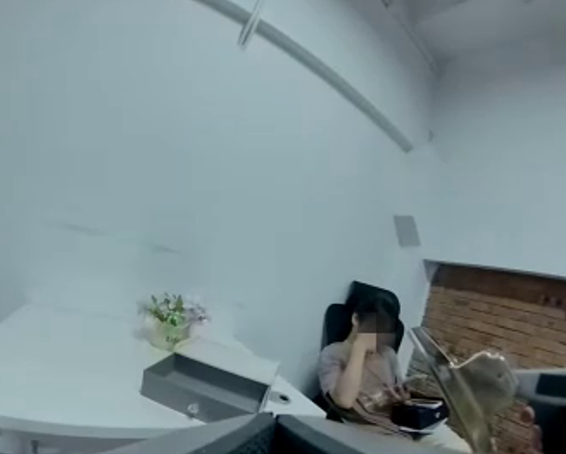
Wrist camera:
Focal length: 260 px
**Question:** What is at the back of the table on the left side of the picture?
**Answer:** It is a small potted plant with flowers.

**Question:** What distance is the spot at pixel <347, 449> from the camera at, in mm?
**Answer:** 63 millimeters

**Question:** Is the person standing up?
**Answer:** No, the person is sitting in a chair.

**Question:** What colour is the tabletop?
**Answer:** The tabletop is white.

